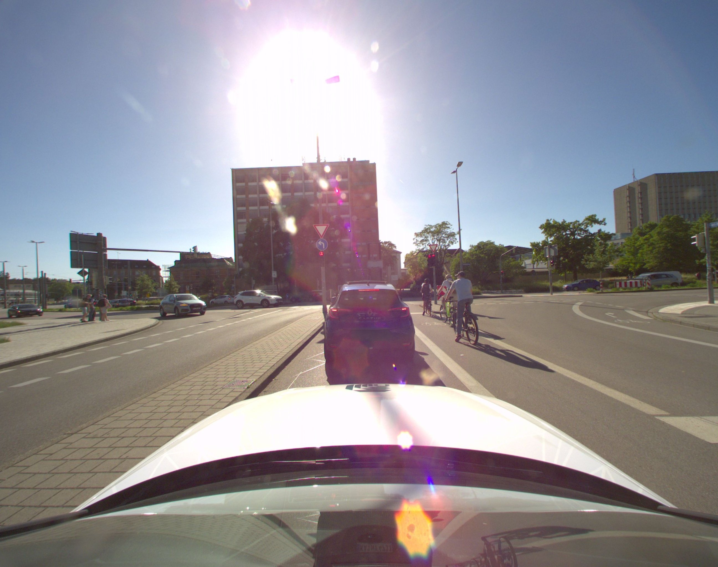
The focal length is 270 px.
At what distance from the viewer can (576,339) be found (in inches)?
271

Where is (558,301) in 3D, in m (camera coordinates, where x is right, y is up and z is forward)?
(11.57, -1.14, 15.98)

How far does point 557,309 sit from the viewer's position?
13046 millimetres

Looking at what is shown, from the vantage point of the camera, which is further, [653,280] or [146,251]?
[653,280]

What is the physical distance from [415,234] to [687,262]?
156ft

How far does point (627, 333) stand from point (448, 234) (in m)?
61.8

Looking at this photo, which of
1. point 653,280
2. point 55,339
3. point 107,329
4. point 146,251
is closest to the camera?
point 55,339

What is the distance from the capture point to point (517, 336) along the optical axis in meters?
7.42

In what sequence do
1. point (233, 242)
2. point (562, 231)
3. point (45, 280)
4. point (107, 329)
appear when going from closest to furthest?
point (107, 329) < point (562, 231) < point (45, 280) < point (233, 242)

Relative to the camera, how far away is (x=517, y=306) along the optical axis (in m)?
14.8

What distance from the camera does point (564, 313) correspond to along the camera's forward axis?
38.5 feet

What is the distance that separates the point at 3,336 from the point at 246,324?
39.2ft

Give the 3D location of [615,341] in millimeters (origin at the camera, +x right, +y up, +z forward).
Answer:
(6132, -1434, 6556)

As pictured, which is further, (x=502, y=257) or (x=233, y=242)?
(x=233, y=242)

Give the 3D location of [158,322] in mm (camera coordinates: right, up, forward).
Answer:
(-11783, -2318, 15418)

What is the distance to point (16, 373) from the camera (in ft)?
18.6

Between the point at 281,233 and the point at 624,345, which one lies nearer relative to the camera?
the point at 624,345

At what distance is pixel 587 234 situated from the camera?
4587 cm

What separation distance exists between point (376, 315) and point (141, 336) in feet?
33.5

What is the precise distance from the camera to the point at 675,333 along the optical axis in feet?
23.7

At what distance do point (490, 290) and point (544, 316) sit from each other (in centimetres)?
3349

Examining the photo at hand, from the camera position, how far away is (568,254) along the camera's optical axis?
4352 centimetres

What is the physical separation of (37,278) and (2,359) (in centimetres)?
7919
